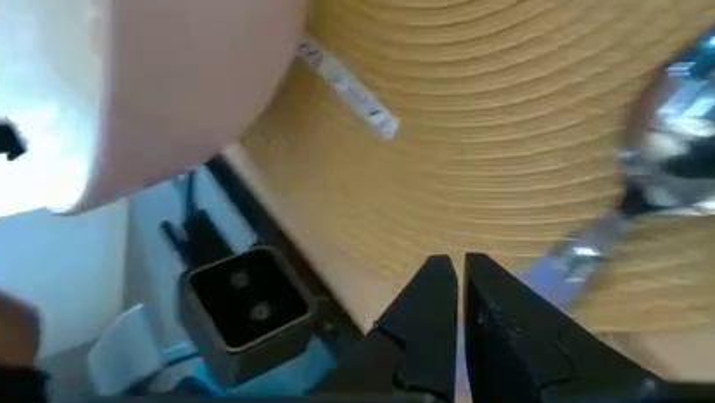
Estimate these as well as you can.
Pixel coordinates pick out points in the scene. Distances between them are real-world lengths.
Straight-line distance, point column 610, row 241 to point column 676, row 111?
4 cm.

Does point column 126, row 18 or point column 330, row 19 sit farther from the camera?
Point column 330, row 19.

I'd like to know the distance between point column 667, row 95 and point column 330, row 19.
13 cm.

Need depth of point column 667, row 95 from the camera.
12 cm.

What's the distance to point column 681, row 270 from the camera position?
13 cm.

point column 610, row 241 further from lens than point column 676, row 111
Reply YES or NO.
YES.

What's the 3D distance point column 126, row 18 to point column 681, row 270?
14 cm.

What distance is point column 632, row 222 from the camera at?
14 cm.

